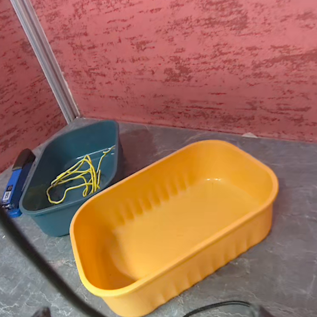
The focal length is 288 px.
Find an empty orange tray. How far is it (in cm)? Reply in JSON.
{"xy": [206, 266], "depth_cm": 31.1}
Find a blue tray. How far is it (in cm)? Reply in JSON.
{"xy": [45, 217], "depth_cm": 42.5}
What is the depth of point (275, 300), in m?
0.288
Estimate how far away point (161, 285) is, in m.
0.291
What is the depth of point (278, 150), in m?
0.462
